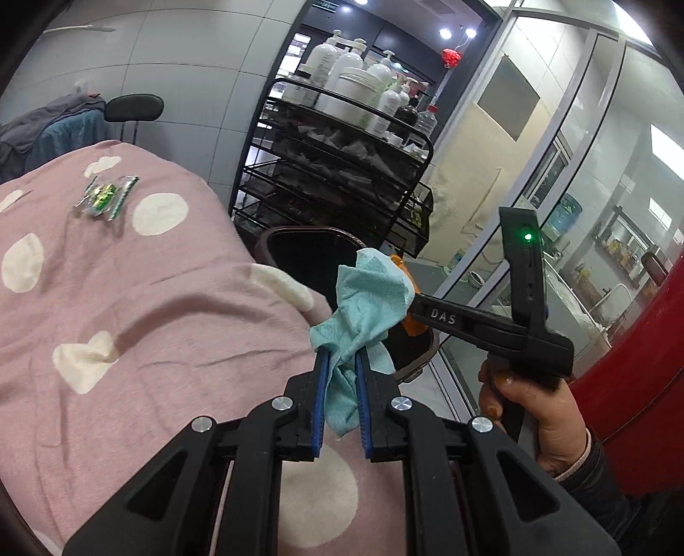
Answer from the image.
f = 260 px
Estimate the distance from the camera to the pink polka-dot blanket at (x=128, y=290). Reply in plain English.
Answer: Around 15.4 cm.
Kindly provide the distance between the pink polka-dot blanket at (x=128, y=290) and the spot at pixel (x=219, y=107). Reply in plain English.
Answer: Around 116.6 cm, point to point.
I'd like the distance from the camera to the spot at pixel (x=498, y=102). Reply in plain English.
Answer: It's about 112.5 cm away.
Can you estimate how far the spot at pixel (x=273, y=368) is from the spot at pixel (x=498, y=102)? Reply in plain English.
Answer: Roughly 186.6 cm.
what depth is the spot at pixel (x=273, y=368) at
Reply in plain English.
Answer: Looks like 15.8 cm.
